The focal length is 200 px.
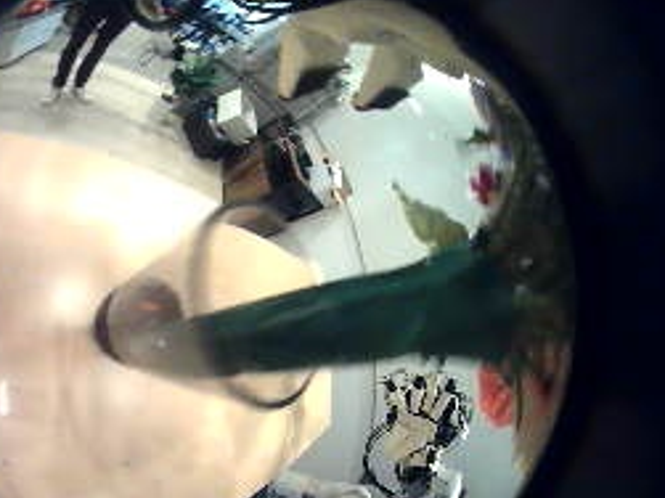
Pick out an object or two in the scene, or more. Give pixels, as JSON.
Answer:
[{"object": "bouquet", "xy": [366, 308]}, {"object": "table", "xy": [35, 295]}, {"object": "clear vase", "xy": [207, 321]}]

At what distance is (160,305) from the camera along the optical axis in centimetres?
6.1

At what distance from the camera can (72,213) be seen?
11.1cm

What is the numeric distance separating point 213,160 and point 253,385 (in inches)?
81.74

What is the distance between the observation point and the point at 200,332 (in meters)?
0.049

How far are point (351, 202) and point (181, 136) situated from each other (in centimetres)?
152.1

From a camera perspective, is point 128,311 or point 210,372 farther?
point 128,311

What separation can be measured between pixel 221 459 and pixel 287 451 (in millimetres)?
290

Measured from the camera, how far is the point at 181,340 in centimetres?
5.2

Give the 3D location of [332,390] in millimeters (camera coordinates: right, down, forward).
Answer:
(89, 915, 1189)

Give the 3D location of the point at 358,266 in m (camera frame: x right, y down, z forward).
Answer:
(0.182, 0.113, 1.474)

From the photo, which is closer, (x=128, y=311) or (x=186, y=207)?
(x=128, y=311)

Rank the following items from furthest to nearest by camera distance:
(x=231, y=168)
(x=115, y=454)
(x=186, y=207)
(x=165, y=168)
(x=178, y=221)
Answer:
1. (x=231, y=168)
2. (x=165, y=168)
3. (x=186, y=207)
4. (x=178, y=221)
5. (x=115, y=454)

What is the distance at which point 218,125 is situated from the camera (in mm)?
1365

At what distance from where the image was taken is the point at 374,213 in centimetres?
156.4

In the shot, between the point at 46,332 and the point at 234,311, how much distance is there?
249 mm

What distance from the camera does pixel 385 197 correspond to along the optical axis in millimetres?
1575

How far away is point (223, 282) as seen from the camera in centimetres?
14.9
